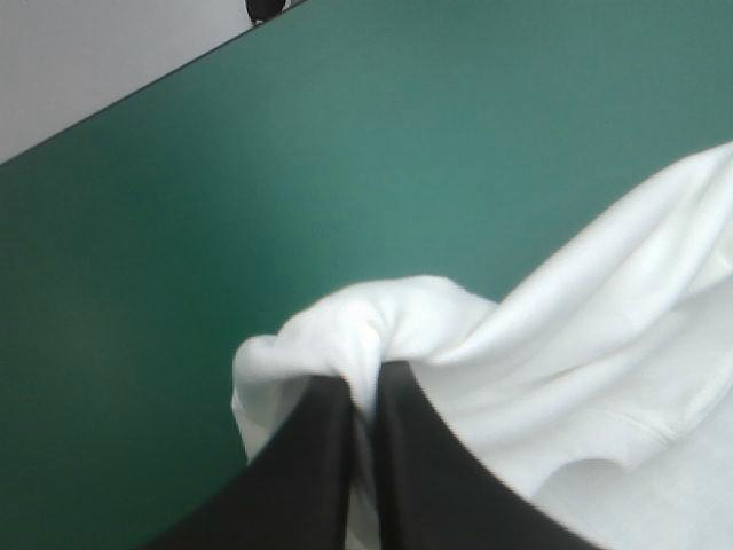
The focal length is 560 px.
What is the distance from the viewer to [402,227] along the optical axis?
1.094ft

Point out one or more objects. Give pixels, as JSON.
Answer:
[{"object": "bunched T-shirt", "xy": [378, 327]}]

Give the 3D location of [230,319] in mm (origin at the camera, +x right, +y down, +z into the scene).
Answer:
(-77, 42, 331)

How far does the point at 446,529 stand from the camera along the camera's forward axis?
61 mm

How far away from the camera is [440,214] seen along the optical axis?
33.3 centimetres

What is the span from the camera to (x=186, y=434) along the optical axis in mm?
313

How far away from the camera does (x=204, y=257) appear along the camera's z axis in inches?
13.64

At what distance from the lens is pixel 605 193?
12.68 inches

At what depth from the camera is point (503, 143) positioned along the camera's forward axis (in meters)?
0.341

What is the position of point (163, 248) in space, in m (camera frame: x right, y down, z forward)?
(-0.123, 0.001, 0.353)

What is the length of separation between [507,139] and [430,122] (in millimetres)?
49

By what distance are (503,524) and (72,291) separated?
347mm

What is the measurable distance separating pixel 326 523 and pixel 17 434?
0.335 meters

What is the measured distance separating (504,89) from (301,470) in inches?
12.60

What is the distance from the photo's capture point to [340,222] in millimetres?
341
